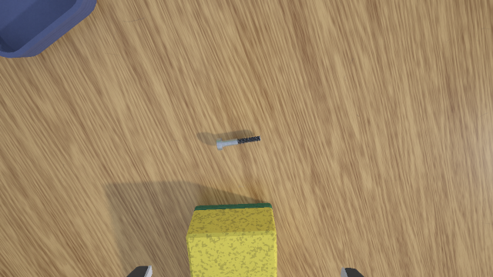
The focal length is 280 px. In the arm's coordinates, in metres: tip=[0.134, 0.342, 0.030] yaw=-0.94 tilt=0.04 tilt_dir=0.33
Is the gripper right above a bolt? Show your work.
Bolt: at (235, 141)
Spot straight below the gripper: (245, 158)
Error right in the picture ≈ -0.008 m
Error up in the picture ≈ 0.016 m
Picture right, in the arm's axes = (cos(yaw), sin(yaw)) = (cos(-0.94), sin(-0.94)) = (0.590, -0.808)
Picture up, in the arm's axes = (-sin(yaw), cos(yaw)) = (0.808, 0.590)
Move = error right · picture right + error up · picture up = -0.008 · (0.590, -0.808) + 0.016 · (0.808, 0.590) = (0.008, 0.016) m
New position = tip + move = (0.134, 0.342) + (0.008, 0.016) = (0.142, 0.358) m
Length of the move = √(0.008² + 0.016²) = 0.018 m
Lined up (within 0.02 m)? 0.018 < 0.02, so yes
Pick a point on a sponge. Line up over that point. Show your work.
Sponge: at (233, 241)
Spot straight below the gripper: (245, 158)
Error right in the picture ≈ -0.009 m
Error up in the picture ≈ -0.048 m
Picture right, in the arm's axes = (cos(yaw), sin(yaw)) = (cos(-0.94), sin(-0.94)) = (0.590, -0.808)
Picture up, in the arm's axes = (-sin(yaw), cos(yaw)) = (0.808, 0.590)
Move = error right · picture right + error up · picture up = -0.009 · (0.590, -0.808) + (-0.048) · (0.808, 0.590) = (-0.044, -0.021) m
New position = tip + move = (0.134, 0.342) + (-0.044, -0.021) = (0.090, 0.321) m
Length of the move = √((-0.044)² + (-0.021)²) = 0.049 m
Lined up before the move (within 0.02 m)? 0.049 ≥ 0.02, so no
